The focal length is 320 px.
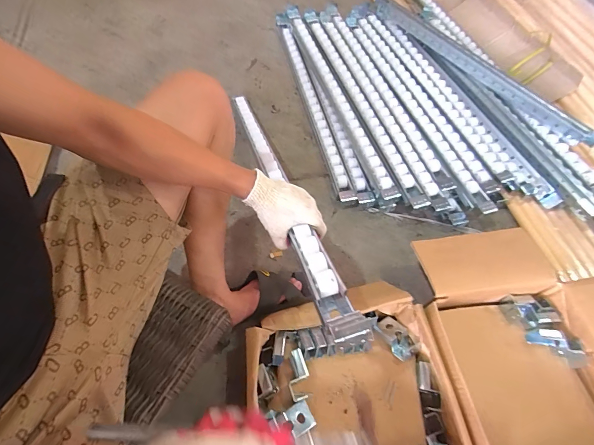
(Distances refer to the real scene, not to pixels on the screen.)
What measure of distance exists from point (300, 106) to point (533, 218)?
0.757 m

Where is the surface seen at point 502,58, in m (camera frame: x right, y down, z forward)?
(0.797, -0.634, 1.253)

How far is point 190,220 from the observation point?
1.832ft

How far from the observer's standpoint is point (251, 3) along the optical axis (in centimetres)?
141.5

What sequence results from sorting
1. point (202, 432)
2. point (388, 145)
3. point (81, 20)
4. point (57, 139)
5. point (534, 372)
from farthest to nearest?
point (81, 20) > point (388, 145) > point (534, 372) > point (57, 139) > point (202, 432)

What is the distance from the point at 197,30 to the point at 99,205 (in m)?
1.184

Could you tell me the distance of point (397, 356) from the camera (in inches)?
24.94

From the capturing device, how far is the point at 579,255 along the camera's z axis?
34.81 inches

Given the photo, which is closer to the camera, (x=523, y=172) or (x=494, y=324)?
(x=494, y=324)

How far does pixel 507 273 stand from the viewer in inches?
26.02

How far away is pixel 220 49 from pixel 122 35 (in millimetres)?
428

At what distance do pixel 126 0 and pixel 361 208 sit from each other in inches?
61.18

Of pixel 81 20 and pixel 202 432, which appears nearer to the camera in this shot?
pixel 202 432

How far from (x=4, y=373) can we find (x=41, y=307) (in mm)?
62

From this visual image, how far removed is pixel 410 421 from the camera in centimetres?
58.2

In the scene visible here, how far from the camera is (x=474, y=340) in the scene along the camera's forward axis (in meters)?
0.677

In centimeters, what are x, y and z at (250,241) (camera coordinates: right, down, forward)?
(-11.5, 4.7, 80.2)

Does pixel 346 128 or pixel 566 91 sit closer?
pixel 346 128

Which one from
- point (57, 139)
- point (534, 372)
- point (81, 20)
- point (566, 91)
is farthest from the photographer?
point (81, 20)

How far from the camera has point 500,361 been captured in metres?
0.661

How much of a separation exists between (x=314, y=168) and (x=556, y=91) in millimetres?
867

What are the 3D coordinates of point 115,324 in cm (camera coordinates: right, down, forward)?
(-23.0, 12.9, 40.8)

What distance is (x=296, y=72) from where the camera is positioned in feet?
3.671
